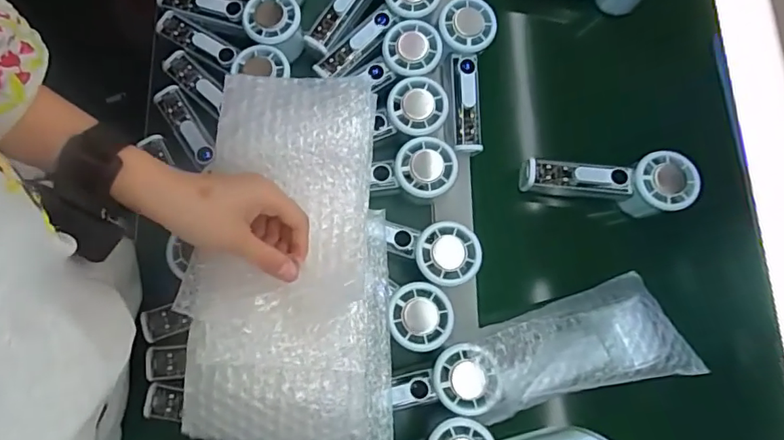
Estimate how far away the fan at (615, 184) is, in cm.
51.4
